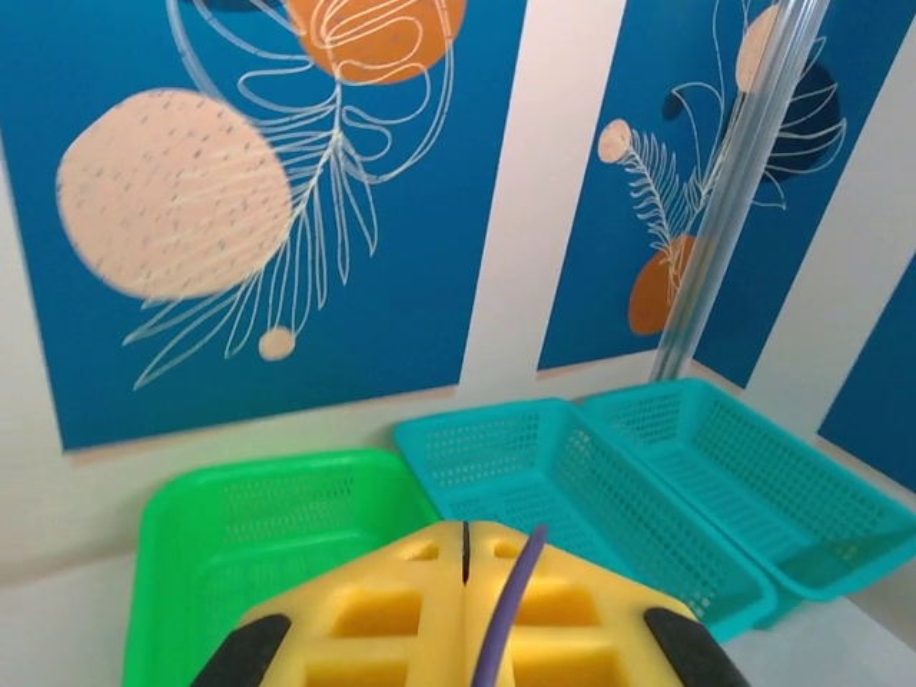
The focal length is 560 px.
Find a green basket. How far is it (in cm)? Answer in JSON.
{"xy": [229, 530], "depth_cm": 56.8}
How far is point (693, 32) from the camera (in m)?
0.64
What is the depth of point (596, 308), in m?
0.78
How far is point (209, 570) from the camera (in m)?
0.55
